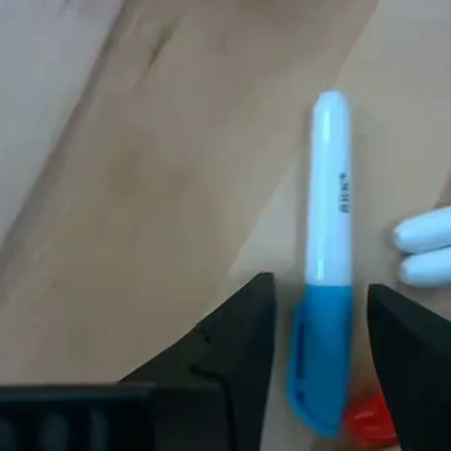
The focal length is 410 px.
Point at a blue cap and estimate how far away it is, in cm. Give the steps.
Position in the image: (322, 313)
Edge pixels: (290, 358), (348, 362)
Span in the image = sqrt((348 - 290)^2 + (362 - 358)^2) = 58 px
Actual span: about 1.5 cm
Depth = focal length * actual span / span in the image = 410 * 1.5 / 58 = 10.6 cm
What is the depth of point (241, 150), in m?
0.108
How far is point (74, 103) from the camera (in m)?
0.099
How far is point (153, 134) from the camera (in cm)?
10.3
